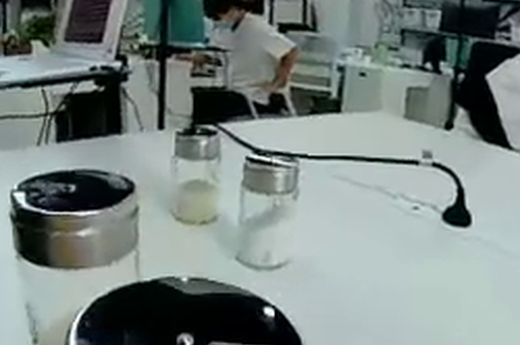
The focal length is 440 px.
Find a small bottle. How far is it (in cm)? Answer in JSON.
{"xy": [196, 167], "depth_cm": 41.2}
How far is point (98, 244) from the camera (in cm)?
15.6
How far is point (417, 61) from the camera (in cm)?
517.3
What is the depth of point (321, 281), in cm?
33.9
